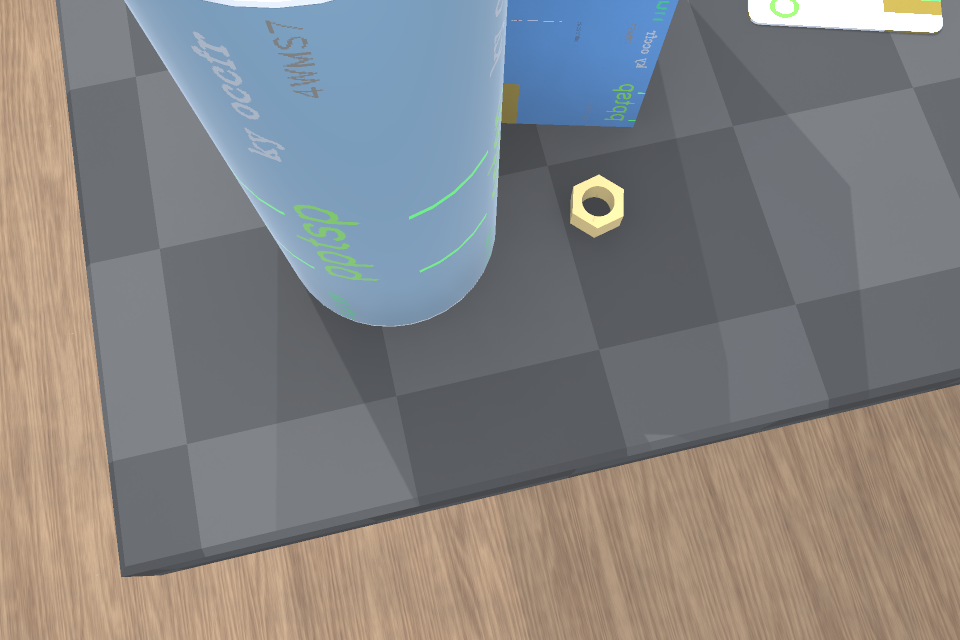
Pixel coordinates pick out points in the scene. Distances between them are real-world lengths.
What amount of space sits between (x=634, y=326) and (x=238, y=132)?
122mm

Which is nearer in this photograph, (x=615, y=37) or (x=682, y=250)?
(x=615, y=37)

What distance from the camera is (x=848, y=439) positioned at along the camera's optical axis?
1137 millimetres

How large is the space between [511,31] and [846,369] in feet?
0.379

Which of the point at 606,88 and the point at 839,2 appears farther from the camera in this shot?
the point at 839,2

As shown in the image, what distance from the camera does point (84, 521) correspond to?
1.106 m

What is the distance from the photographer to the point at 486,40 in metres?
0.117

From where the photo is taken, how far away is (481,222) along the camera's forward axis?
0.178 meters

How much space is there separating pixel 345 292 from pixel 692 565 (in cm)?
100.9

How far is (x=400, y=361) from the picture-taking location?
0.211m

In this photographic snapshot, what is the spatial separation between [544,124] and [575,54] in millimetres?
34

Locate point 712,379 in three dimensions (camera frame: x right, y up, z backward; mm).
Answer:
(57, -15, -210)

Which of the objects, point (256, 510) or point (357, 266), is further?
point (256, 510)

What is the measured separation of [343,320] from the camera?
213mm

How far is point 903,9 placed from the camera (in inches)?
9.36

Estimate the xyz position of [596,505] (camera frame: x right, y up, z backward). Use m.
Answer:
(0.153, -0.243, -1.113)

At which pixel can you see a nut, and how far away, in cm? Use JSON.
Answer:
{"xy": [599, 191], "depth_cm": 21.9}

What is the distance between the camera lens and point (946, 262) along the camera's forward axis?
0.716 feet
